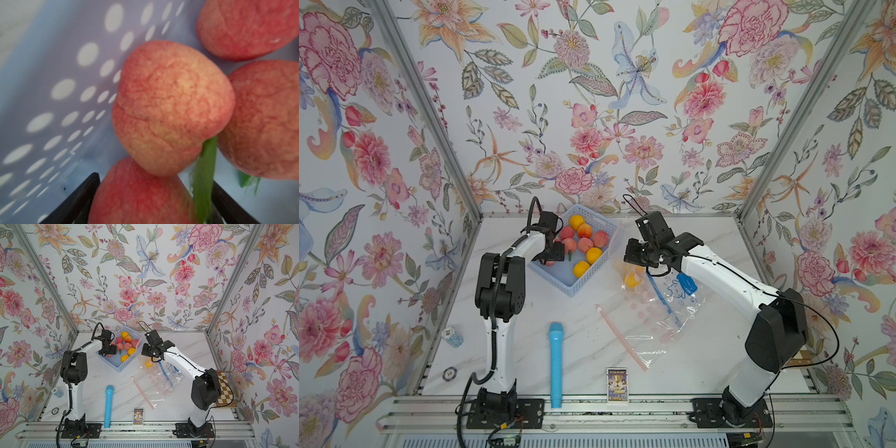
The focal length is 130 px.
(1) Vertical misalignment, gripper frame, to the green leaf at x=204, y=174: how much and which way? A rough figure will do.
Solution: 3 centimeters up relative to the gripper axis.
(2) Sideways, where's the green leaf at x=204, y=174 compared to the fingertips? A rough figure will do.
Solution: Probably 3 centimeters right.
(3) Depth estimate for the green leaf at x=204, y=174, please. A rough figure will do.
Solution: Depth: 6 centimeters.
